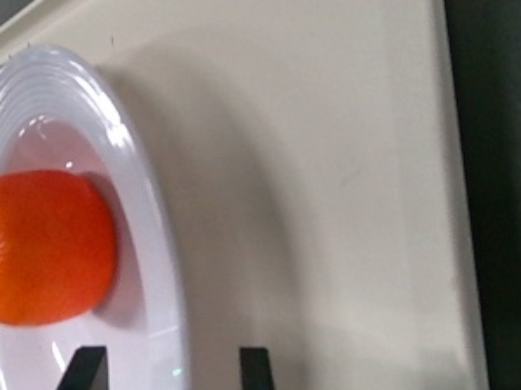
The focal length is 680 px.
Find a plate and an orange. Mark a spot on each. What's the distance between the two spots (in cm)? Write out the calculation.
Plate: pixel (49, 115), depth ≈ 29.4 cm
Orange: pixel (33, 232), depth ≈ 27.2 cm
Difference in the image plane ≈ 4.8 cm
Depth difference = 29.4 − 27.2 = 2.2 cm
Total distance = √(difference in the image plane² + depth difference²) = √(4.8² + 2.2²) = 5.3 cm
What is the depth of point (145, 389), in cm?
27.8
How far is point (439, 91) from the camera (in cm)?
16.7
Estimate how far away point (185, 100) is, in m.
0.258
